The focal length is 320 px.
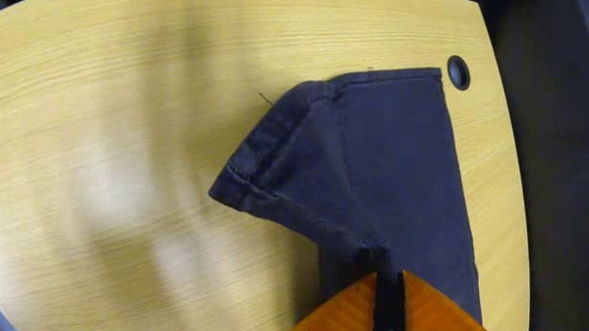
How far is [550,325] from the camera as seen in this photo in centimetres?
45.1

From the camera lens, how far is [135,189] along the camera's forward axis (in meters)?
0.204

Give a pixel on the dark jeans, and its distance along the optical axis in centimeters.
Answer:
(379, 156), 29.6 centimeters

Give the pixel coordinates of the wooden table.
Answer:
(99, 119)

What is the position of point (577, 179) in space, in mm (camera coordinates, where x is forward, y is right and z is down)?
(342, 446, 32)

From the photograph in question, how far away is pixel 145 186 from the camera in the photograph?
20.8 centimetres

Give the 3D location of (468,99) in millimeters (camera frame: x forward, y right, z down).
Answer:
(384, 246, -110)

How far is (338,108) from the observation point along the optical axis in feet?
0.896

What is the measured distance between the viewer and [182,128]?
0.221 meters

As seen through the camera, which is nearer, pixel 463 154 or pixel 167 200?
pixel 167 200

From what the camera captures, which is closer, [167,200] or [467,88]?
[167,200]

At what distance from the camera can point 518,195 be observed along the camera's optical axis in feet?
1.477

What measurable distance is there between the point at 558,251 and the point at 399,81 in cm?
49.4

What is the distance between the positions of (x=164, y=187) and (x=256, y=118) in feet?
0.311

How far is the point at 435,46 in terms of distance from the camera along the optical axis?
353 millimetres

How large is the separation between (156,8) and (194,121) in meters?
0.112

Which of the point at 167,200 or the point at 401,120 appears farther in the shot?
the point at 401,120

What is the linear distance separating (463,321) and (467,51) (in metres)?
0.456

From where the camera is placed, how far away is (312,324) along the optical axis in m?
0.094
